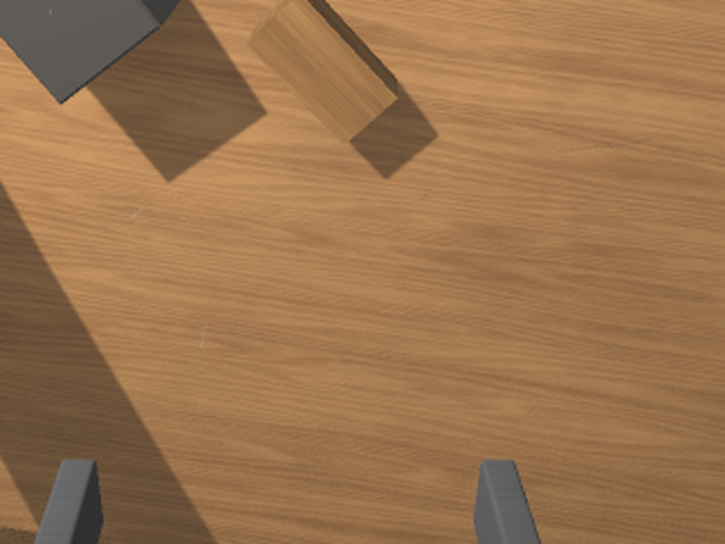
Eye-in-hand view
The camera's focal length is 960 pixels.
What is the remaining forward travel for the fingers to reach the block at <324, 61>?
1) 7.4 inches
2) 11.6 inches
2

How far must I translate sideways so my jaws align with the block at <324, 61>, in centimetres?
right by 1.4 centimetres

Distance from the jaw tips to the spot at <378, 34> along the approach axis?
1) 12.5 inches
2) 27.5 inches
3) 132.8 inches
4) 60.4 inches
1

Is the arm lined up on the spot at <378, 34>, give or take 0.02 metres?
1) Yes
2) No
2

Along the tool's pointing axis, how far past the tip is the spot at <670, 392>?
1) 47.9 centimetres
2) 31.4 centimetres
2

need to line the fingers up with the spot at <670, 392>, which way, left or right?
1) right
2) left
1

